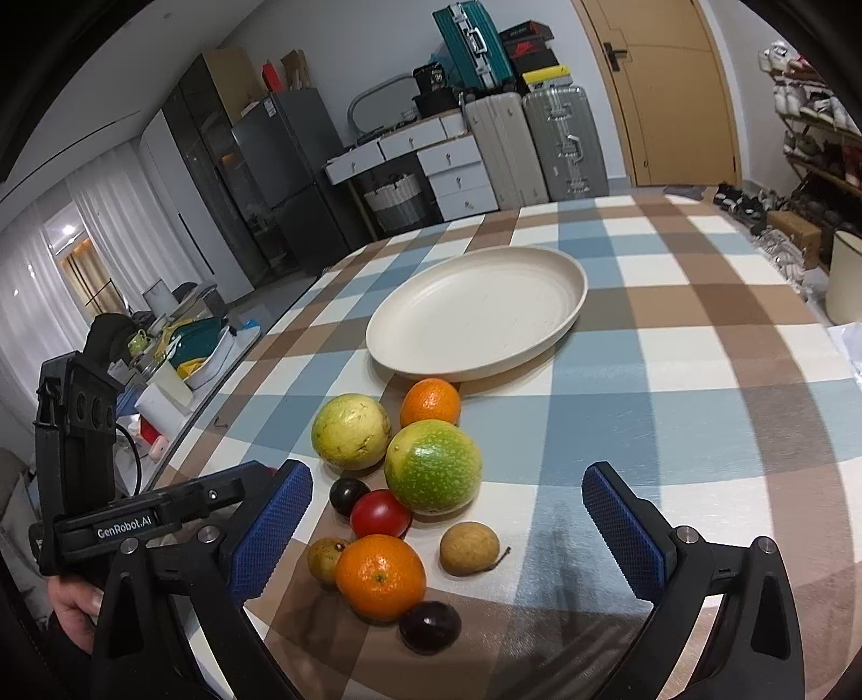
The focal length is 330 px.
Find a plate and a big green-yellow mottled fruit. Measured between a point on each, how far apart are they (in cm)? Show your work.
Plate: at (489, 309), depth: about 29.4 cm
Big green-yellow mottled fruit: at (432, 467), depth: about 13.8 cm
Gap across the image: about 10.7 cm
Depth gap = 29.4 - 13.8 = 15.6 cm
Distance = sqrt(gap across the image^2 + depth gap^2) = sqrt(10.7^2 + 15.6^2) = 18.9 cm
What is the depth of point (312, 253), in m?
2.211
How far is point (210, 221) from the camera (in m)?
2.266
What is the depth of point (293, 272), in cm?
256.0
